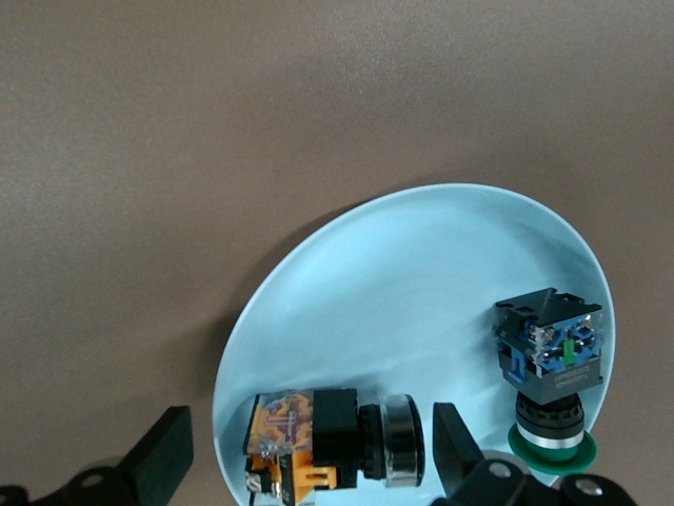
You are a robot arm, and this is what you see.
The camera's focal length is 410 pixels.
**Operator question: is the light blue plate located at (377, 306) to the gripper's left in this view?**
Nope

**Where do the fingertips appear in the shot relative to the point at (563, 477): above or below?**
Above

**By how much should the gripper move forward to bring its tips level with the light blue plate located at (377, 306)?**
Approx. 1.6 cm

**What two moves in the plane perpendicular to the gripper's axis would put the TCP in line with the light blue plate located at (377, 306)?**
2.6 cm right, 4.0 cm up

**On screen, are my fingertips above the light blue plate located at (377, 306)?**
Nope

